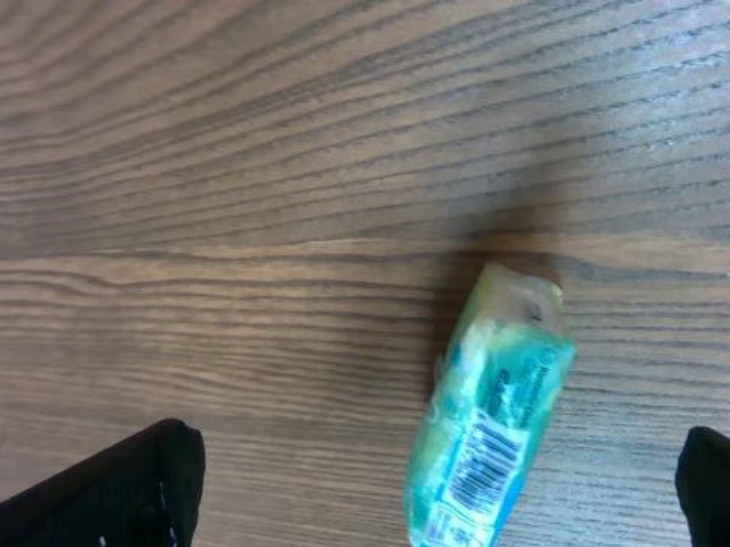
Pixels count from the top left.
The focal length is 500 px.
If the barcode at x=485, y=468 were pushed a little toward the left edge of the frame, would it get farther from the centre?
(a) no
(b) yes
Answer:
(a) no
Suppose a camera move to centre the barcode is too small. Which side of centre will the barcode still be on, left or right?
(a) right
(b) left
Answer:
(a) right
